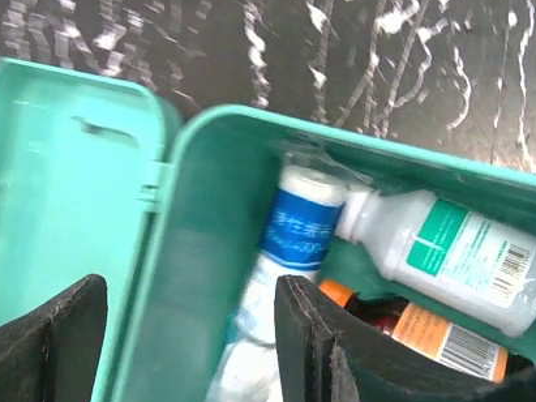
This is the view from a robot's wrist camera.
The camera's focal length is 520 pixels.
(1) To approach the orange cap @ x=337, y=286 from the side facing the white bottle @ x=475, y=264, do I come in from the right or left, in the camera view?
Solution: Right.
(2) If the white bottle @ x=475, y=264 is tapped gently on its left side as the camera sees it, so it shifts a bit, are the orange cap @ x=337, y=286 and the white bottle @ x=475, y=264 closer together or further apart afterwards?
Solution: Further apart.
